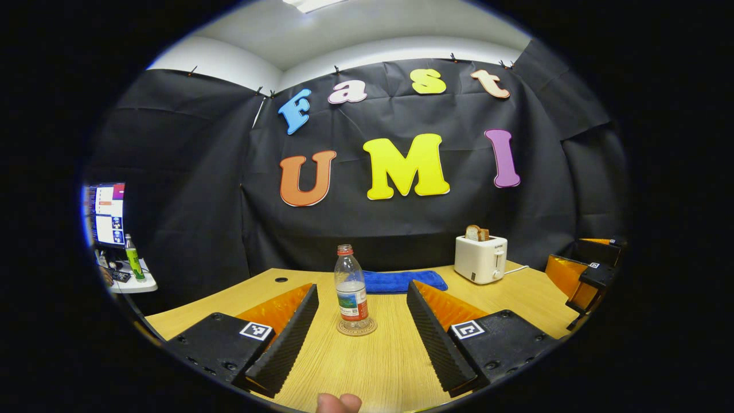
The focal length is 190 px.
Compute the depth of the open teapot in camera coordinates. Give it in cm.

Can't see any open teapot

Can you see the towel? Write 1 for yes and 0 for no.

1

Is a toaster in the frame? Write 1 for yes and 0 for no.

1

